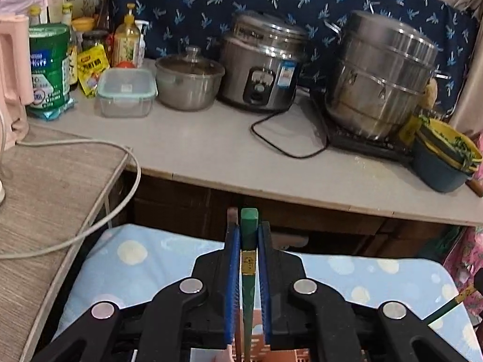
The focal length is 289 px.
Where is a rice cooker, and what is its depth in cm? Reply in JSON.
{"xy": [261, 62], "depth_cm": 72.2}
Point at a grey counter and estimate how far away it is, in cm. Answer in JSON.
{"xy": [228, 156], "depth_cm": 61.2}
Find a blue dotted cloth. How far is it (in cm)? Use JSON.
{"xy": [153, 253], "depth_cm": 40.9}
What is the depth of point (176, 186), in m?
0.690
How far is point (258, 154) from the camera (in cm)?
64.2
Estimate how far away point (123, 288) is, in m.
0.343
